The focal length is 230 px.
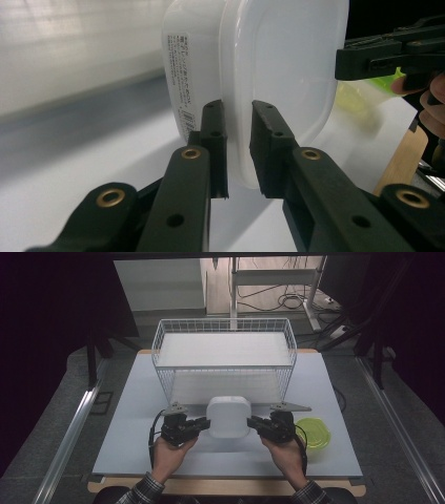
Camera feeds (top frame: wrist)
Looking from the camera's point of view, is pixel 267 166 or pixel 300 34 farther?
pixel 300 34

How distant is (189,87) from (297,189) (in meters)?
0.098

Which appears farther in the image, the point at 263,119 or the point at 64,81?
the point at 64,81

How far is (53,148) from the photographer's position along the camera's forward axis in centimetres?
17.2

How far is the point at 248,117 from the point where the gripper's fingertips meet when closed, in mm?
9

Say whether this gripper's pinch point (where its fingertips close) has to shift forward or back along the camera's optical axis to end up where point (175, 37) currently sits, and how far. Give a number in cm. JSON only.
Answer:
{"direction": "forward", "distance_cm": 2.4}

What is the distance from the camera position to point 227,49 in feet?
0.335

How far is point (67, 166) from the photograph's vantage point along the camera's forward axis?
0.169 meters

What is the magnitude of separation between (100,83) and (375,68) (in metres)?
0.222

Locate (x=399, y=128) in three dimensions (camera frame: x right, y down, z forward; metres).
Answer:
(0.286, 0.004, 0.365)

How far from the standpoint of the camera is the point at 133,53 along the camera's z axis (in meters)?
0.235

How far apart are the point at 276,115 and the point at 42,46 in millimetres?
222

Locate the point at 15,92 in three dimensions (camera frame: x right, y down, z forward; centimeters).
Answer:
(-15.7, -2.5, 17.1)

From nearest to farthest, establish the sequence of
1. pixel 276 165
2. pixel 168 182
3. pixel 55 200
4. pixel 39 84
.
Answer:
pixel 168 182 < pixel 276 165 < pixel 55 200 < pixel 39 84

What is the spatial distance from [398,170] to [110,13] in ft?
1.359

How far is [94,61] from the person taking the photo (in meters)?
0.212

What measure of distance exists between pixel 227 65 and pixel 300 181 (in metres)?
0.060

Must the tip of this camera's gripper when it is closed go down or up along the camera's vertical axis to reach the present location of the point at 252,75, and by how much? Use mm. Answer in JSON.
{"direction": "up", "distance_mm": 27}

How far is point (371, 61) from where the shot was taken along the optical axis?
0.529ft

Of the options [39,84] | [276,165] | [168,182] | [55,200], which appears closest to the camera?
[168,182]

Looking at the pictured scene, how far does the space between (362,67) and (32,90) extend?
253 millimetres

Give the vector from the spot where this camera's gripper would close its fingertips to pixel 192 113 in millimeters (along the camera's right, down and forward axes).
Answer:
(-31, -11, 47)

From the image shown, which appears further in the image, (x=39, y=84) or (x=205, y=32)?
(x=39, y=84)

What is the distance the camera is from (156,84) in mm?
243

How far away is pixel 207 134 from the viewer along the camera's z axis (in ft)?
0.272

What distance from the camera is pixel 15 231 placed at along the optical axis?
0.454ft

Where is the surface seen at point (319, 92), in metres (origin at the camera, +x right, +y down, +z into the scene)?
(0.081, -0.029, 0.189)
